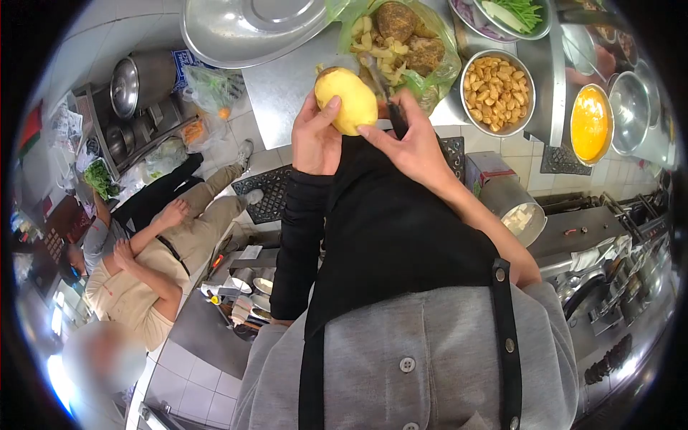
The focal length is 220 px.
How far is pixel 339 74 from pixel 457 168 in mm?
1309

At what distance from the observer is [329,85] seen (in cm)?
25.9

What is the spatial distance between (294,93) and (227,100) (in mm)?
965

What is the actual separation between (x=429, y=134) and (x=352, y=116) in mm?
104

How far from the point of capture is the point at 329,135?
1.040ft

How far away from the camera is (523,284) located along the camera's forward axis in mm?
284

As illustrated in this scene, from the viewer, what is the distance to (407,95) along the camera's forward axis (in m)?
0.247

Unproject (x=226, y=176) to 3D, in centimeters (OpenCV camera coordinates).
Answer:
(-83.4, -30.1, 131.0)

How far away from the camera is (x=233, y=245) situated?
5.615ft

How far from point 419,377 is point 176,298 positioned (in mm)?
958

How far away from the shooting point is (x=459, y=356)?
0.468 feet

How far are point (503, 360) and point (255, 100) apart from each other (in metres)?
0.603

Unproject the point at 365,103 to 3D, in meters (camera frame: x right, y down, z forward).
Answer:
(0.021, -0.157, 0.267)

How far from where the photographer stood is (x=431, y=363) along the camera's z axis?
14.1cm

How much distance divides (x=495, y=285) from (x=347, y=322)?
0.513 ft

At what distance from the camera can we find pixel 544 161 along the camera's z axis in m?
1.132

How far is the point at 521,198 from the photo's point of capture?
30.84 inches

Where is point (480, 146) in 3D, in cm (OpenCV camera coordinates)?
(85.6, -48.8, 120.7)
